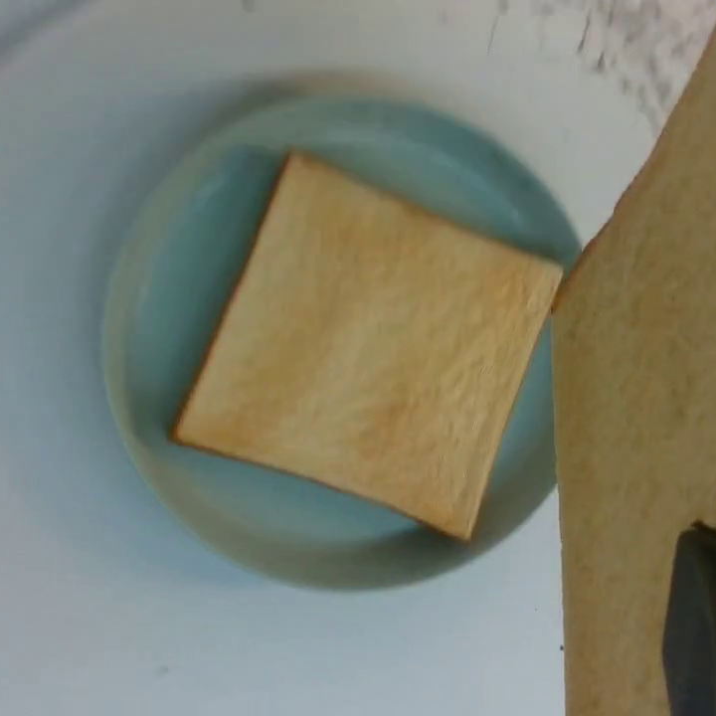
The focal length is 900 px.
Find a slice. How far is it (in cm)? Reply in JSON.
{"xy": [358, 386], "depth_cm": 30.8}
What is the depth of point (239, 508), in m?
0.310
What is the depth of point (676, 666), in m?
0.110
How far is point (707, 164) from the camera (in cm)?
12.0
